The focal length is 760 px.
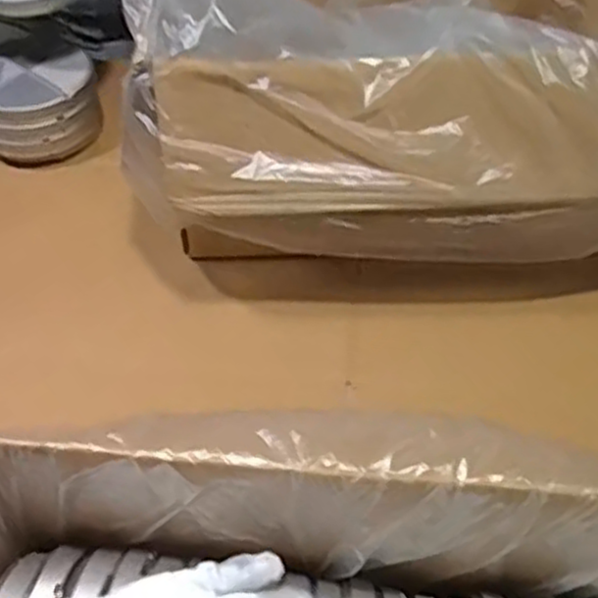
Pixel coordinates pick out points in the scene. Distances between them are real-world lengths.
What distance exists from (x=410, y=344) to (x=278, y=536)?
30.5cm

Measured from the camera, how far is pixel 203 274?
0.758 m

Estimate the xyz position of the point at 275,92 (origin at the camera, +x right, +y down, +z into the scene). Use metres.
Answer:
(-0.018, -0.156, 0.613)

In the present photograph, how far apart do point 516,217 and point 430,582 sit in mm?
328

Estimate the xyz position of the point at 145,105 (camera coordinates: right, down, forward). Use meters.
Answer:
(-0.119, -0.147, 0.615)

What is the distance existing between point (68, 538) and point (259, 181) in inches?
12.34

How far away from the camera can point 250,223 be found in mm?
648

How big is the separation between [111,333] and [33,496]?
13.40 inches

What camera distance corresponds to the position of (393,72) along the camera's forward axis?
60.4cm

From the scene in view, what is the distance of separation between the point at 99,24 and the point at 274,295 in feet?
1.612

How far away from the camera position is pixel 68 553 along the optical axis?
44.9 centimetres

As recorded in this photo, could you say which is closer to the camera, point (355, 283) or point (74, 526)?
point (74, 526)

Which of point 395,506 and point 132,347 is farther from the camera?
point 132,347

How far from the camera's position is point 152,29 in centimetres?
61.1

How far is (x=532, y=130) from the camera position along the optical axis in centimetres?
61.3

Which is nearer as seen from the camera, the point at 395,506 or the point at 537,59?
the point at 395,506

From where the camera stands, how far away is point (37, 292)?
80.7 cm

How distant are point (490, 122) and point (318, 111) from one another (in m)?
0.135

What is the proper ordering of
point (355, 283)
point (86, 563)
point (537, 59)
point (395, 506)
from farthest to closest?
point (355, 283) → point (537, 59) → point (86, 563) → point (395, 506)

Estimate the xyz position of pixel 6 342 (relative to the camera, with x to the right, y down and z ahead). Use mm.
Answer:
(-292, 45, 761)

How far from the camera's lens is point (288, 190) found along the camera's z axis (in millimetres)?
628

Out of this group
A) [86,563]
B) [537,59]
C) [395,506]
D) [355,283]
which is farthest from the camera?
[355,283]

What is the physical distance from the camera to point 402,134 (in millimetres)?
616
